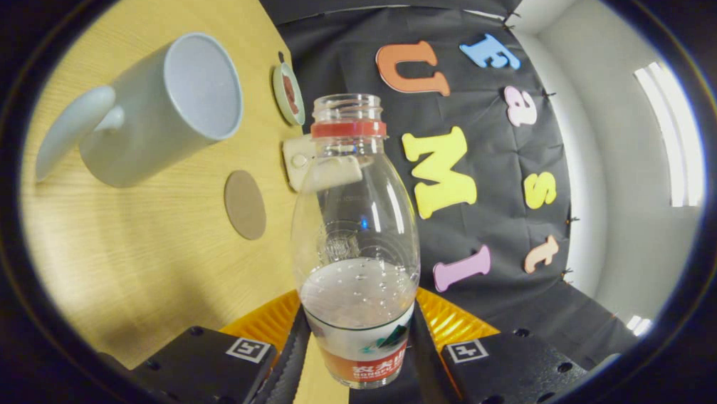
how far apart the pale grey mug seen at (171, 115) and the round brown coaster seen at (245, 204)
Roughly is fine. 25cm
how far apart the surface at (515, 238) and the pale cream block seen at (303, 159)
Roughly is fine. 105cm
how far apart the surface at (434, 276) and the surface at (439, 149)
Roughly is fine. 59cm
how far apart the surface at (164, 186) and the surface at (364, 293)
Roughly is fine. 20cm
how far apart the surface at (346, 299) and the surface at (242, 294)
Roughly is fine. 20cm
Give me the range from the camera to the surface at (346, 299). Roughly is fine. 9cm
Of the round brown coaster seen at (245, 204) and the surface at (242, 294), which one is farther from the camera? the round brown coaster seen at (245, 204)
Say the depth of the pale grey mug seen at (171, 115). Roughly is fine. 7cm
